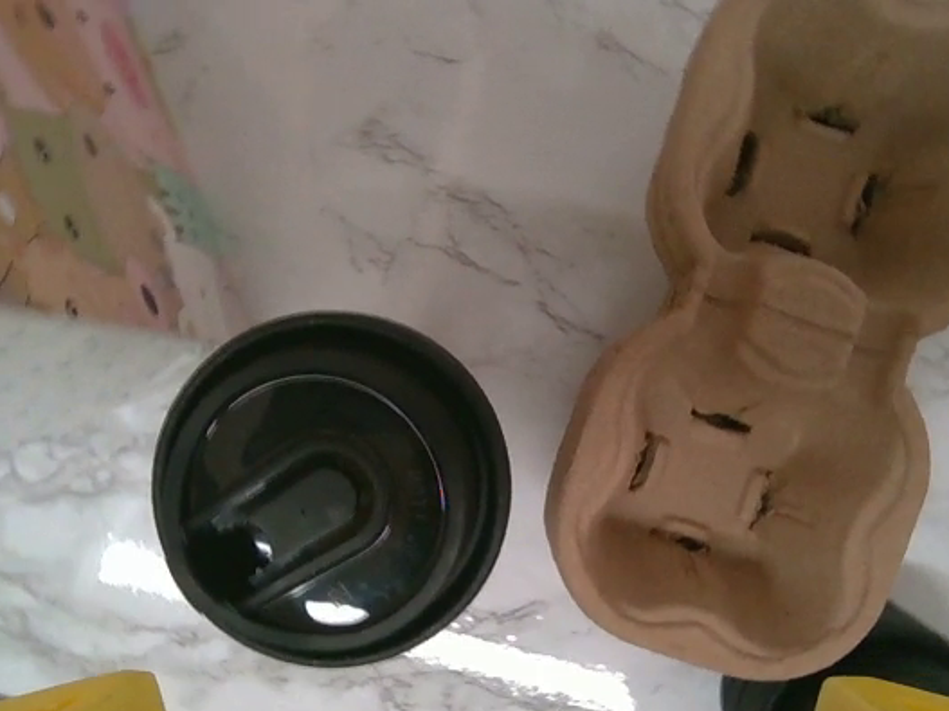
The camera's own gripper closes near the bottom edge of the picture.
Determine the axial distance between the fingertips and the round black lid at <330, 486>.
0.072 m
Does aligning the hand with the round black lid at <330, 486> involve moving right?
no
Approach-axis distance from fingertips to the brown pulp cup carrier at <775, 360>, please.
0.125 m
